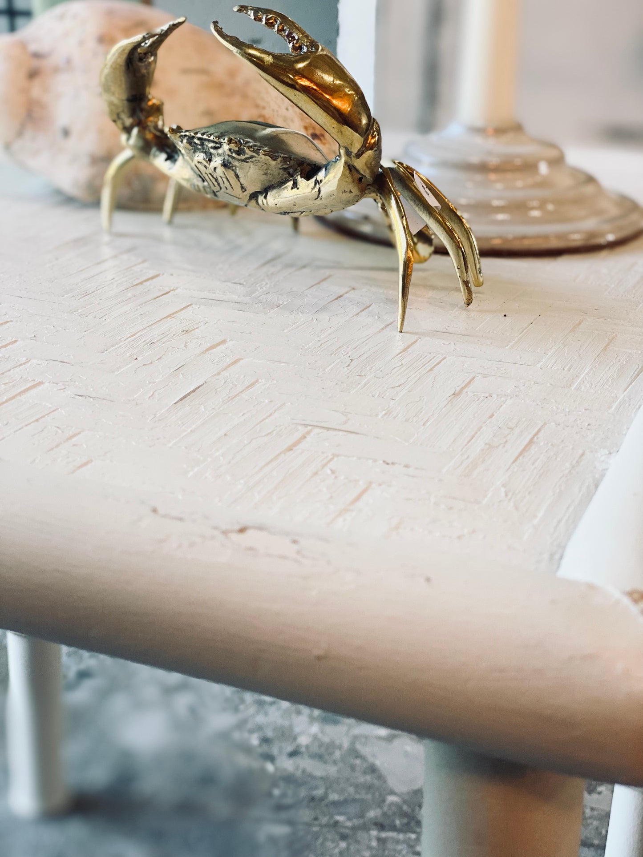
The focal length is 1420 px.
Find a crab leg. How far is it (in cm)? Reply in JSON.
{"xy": [398, 236], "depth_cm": 53.2}
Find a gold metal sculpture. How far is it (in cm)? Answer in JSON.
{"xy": [283, 150], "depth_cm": 53.1}
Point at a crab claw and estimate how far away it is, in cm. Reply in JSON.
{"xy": [306, 76], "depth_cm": 48.9}
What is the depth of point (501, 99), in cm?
64.3
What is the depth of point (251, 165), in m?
0.534
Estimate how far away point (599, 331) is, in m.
0.529
